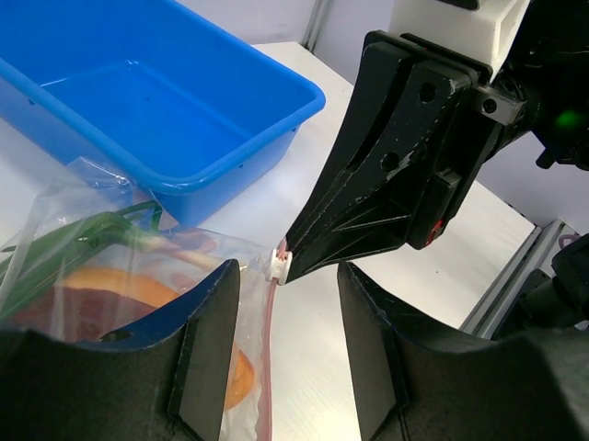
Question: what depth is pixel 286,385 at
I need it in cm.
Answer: 35.2 centimetres

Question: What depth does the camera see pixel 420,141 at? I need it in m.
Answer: 0.153 metres

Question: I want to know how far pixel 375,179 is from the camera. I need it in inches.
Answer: 6.5 inches

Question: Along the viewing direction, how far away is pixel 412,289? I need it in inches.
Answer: 19.1 inches

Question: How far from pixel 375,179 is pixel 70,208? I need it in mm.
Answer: 366 millimetres

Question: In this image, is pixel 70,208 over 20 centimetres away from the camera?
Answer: yes

